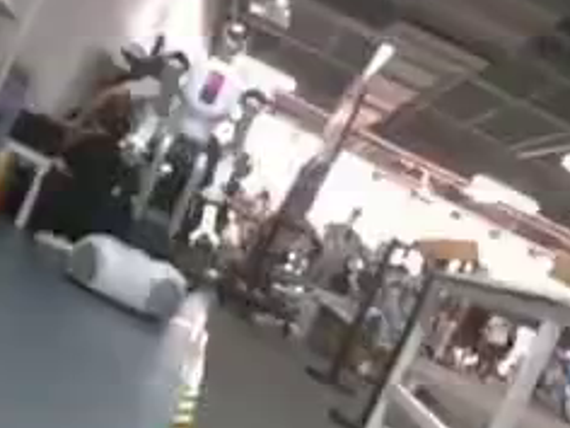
Estimate depth: the spot at pixel <426, 97>. (Unit: m) 7.22 m
Along the viewing direction, how far away is the spot at pixel <462, 54>? (Unit: m) 7.09 m
I need to know if the spot at pixel <153, 380> is closer than 2 m to the camera. Yes or no? no
